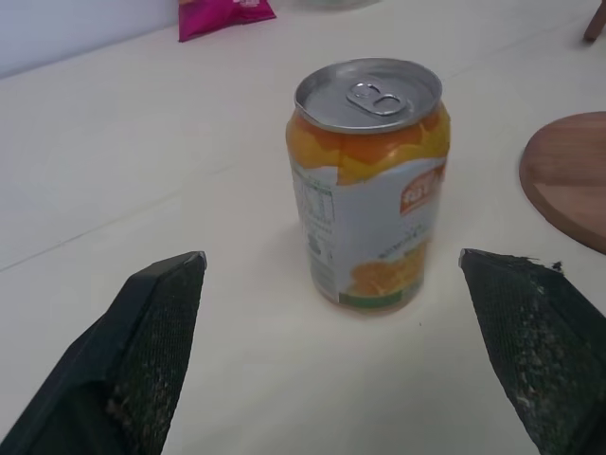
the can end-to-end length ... 11 centimeters
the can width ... 6 centimeters
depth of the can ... 13 centimeters
